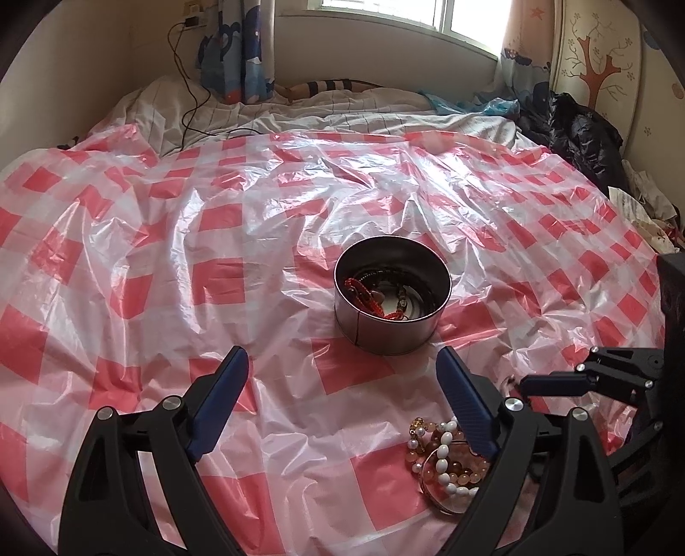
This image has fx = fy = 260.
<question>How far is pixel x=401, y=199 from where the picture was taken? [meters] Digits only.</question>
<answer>0.378</answer>
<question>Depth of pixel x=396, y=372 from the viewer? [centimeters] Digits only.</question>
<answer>19.4</answer>
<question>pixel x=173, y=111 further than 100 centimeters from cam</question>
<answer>No</answer>
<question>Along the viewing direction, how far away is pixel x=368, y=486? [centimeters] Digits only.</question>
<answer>12.5</answer>
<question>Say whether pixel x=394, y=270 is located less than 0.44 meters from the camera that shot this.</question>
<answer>Yes</answer>
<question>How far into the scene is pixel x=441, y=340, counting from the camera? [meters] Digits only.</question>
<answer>0.221</answer>
